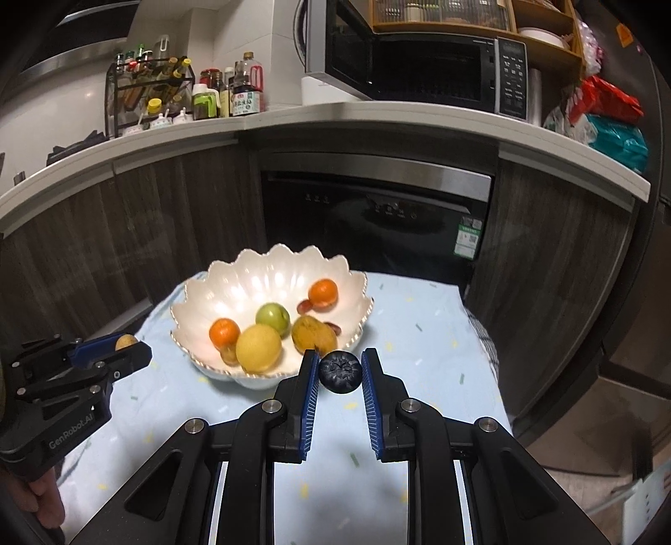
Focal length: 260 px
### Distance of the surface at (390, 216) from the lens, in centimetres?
53.2 cm.

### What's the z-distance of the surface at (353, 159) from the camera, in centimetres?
50.3 cm.

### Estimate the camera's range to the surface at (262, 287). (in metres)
0.435 m.

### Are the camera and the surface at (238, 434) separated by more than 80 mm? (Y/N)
N.

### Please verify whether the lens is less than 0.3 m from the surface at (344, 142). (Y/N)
N.

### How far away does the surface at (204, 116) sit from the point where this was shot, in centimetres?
62.5 cm.

